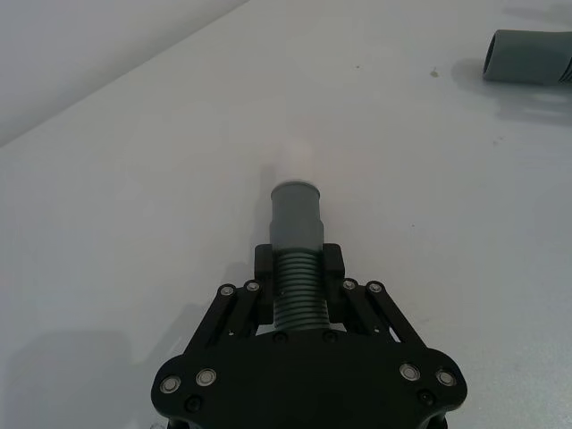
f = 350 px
**Check which of the surface at (559, 118) and the surface at (565, 322) is farther from the camera.**
surface at (559, 118)

**Hey, which is nearer the camera, the surface at (317, 392) or the surface at (467, 328)?**
surface at (317, 392)

**Which object lies further away from the lens, the surface at (149, 27) or the surface at (330, 265)?**
surface at (149, 27)

**The surface at (559, 118) from the surface at (467, 328), distance? In mm, please. No need to be exact. Number only.**
154

**does the surface at (92, 383) exceed 240 mm in distance from the camera
Yes or no?**
No

**What is the Euclidean distance between the surface at (317, 392) and the surface at (92, 383)? In mm, please. No need to be exact. Number only.**
106

**How far would I have to move to get from the surface at (149, 27) to the surface at (330, 265) in a straight line? In mm, please. No need to be exact. Number only.**
263

